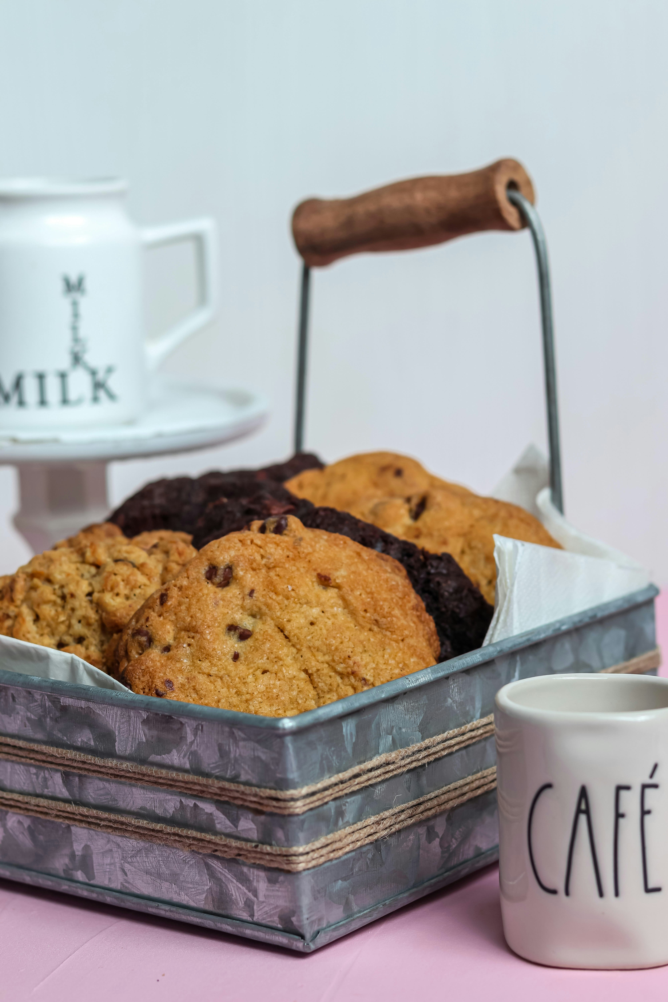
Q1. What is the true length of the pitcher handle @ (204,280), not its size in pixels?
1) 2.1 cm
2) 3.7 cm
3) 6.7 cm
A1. 3) 6.7 cm

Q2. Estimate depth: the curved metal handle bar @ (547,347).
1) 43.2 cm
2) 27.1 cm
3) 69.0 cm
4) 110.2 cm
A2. 3) 69.0 cm

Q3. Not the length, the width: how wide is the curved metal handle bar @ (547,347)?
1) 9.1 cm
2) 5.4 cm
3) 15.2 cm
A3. 1) 9.1 cm

